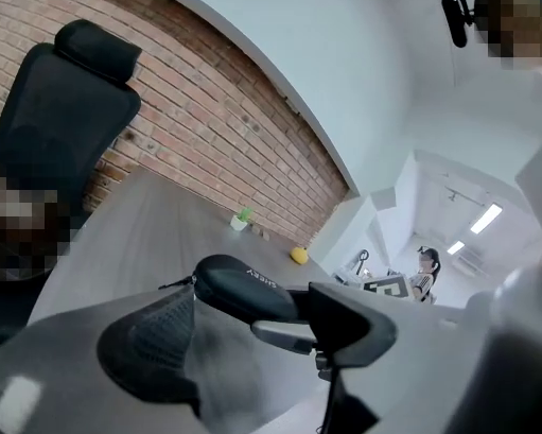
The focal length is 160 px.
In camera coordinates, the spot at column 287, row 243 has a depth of 1.082 m.
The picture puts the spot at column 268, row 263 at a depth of 0.582 m.
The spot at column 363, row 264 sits 2.526 m from the camera.
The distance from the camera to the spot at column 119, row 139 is 0.434 m.
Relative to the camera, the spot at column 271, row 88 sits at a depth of 0.666 m.
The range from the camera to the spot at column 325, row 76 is 0.641 m.
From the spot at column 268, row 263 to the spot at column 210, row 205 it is 0.383 m.
